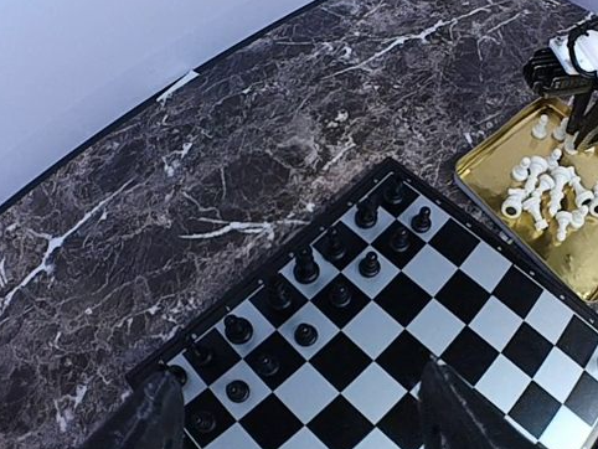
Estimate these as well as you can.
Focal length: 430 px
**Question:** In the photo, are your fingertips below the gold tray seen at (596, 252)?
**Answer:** yes

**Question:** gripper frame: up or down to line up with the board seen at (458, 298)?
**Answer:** down

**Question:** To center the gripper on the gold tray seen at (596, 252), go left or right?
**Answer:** right

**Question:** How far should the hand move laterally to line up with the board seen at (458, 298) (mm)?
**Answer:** 116 millimeters to the right

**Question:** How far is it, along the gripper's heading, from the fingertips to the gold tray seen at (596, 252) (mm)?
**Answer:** around 182 millimeters

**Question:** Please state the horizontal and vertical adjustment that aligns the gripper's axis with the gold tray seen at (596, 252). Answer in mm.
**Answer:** 260 millimeters to the right, 102 millimeters down

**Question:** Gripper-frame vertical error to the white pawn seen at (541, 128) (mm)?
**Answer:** 30 millimeters down

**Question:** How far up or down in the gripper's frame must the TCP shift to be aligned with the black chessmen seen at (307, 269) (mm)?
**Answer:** 101 millimeters down

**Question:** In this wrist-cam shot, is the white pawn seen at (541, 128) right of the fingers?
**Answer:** yes

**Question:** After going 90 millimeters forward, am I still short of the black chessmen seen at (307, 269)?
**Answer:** yes

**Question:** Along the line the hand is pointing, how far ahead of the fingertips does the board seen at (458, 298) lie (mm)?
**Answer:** around 157 millimeters

